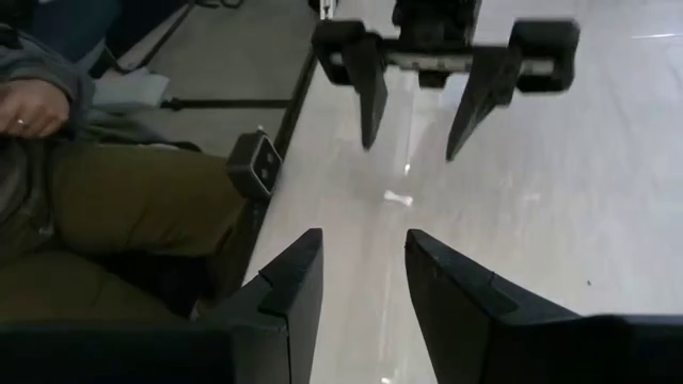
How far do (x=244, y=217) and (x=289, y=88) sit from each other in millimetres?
1580

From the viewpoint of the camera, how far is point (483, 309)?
0.207 ft

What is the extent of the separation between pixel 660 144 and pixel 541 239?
14.4 cm

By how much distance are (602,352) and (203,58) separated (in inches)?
95.66

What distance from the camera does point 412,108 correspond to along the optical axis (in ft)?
1.21

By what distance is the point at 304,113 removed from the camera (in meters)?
0.39

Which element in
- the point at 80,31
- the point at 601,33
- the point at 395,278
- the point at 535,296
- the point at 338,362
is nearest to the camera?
the point at 535,296

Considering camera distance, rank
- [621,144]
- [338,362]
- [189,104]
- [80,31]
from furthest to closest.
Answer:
1. [189,104]
2. [80,31]
3. [621,144]
4. [338,362]

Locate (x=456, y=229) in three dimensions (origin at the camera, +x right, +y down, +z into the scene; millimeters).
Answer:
(93, 33, 277)

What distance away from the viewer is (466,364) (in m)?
0.07

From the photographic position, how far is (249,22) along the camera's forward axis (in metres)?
2.32

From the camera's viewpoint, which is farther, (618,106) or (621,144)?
(618,106)

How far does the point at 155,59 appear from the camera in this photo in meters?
2.25

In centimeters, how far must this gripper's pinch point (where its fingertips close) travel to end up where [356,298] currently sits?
16.2

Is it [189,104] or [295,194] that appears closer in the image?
[295,194]

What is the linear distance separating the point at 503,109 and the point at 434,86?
0.10 m

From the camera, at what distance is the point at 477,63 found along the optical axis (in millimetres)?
229

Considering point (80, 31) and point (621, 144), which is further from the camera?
point (80, 31)

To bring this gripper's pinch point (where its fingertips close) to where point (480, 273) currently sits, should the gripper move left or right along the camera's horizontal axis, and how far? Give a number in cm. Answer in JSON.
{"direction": "right", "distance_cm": 2.0}

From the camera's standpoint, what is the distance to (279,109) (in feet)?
5.61

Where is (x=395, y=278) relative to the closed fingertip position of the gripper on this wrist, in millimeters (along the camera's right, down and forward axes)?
(32, 50, 153)

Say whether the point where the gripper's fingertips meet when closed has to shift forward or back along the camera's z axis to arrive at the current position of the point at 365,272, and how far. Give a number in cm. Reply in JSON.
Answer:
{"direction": "forward", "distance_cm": 16.1}

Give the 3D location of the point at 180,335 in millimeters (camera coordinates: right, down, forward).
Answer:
(-16, 15, 34)

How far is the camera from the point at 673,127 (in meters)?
0.30

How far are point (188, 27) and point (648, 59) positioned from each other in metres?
2.73

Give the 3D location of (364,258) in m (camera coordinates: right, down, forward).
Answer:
(0.020, 0.056, 0.276)

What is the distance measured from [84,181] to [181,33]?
7.782 feet
